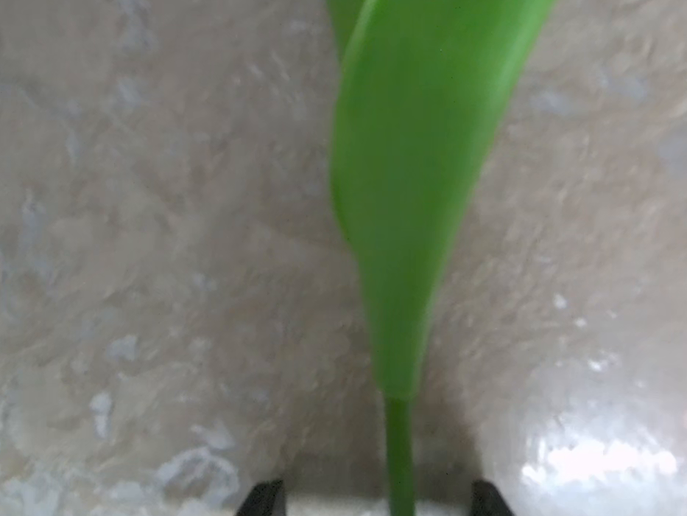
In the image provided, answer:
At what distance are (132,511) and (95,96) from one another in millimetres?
78

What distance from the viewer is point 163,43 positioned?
0.082 m

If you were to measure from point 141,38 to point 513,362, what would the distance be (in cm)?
8.3

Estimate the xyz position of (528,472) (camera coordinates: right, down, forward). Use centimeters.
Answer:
(3.6, 3.8, 9.5)

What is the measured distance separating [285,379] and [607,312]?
6.0 centimetres

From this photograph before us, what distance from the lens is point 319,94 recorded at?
0.266ft

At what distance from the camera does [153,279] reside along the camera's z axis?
94mm

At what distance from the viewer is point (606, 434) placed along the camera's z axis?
91mm

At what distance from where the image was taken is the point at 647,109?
7.5 centimetres

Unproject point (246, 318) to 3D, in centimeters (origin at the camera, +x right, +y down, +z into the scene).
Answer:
(-1.8, 1.0, 9.3)

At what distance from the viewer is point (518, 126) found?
0.078m

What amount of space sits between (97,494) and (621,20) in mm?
128

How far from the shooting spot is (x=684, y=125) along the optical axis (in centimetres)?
7.5

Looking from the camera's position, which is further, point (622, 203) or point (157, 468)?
point (157, 468)

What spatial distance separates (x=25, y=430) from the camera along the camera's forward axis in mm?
106

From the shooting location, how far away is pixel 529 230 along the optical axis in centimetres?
8.3

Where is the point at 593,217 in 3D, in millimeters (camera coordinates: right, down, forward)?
(42, -7, 81)

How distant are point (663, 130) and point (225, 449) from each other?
96 mm

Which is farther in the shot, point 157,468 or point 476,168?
point 157,468
